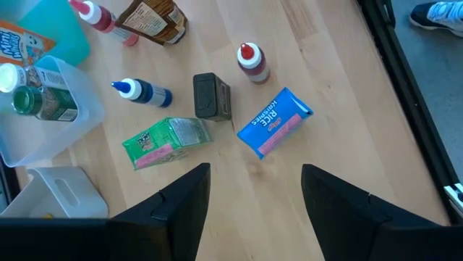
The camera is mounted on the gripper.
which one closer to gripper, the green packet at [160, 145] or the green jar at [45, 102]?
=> green packet
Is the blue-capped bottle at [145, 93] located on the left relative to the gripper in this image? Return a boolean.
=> True
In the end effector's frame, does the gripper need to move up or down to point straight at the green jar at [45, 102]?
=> down
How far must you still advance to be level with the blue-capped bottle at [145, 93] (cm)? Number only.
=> 23.9
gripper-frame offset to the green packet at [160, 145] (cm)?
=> left by 9.6, down by 5.1, forward by 15.4
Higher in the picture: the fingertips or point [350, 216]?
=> The fingertips
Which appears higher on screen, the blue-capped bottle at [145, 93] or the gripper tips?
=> The blue-capped bottle at [145, 93]
